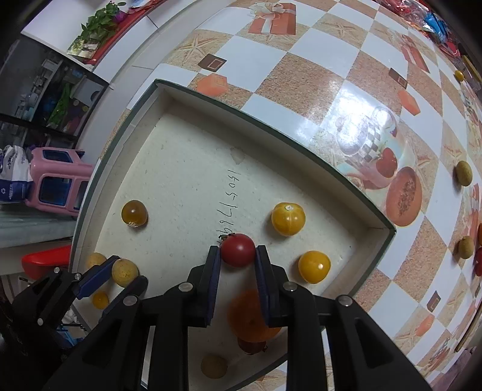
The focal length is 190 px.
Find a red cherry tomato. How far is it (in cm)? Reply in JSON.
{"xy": [238, 250], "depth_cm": 11.3}
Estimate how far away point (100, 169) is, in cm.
13.0
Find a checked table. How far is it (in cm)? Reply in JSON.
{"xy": [301, 75], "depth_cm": 13.0}
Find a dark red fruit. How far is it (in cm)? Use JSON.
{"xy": [251, 346], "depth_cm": 11.1}
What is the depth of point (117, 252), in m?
0.159
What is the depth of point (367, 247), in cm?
10.4
